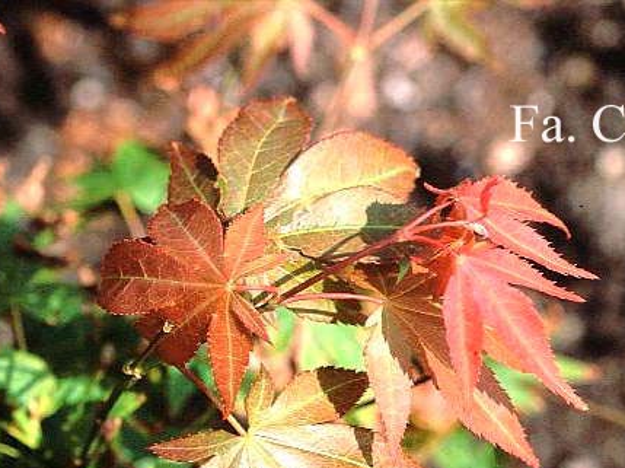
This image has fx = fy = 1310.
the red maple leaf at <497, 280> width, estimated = 4.9 cm
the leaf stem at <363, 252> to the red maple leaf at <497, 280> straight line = 3.5 cm
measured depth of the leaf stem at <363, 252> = 33.7 cm
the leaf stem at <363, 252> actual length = 5.1 cm
